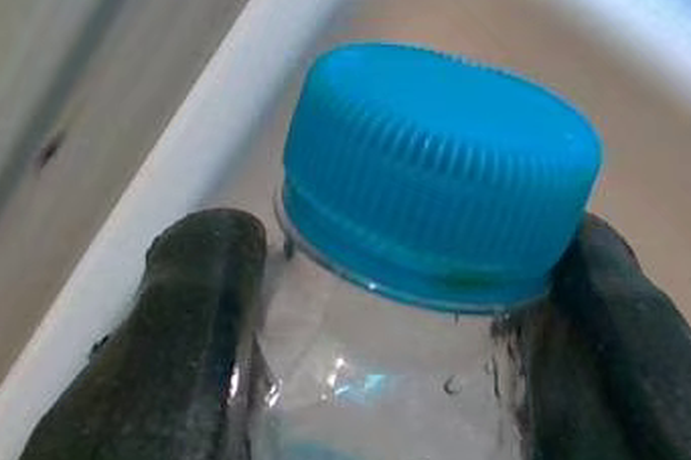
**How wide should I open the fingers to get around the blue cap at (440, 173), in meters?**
0.029 meters

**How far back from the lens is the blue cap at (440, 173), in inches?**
2.8 inches

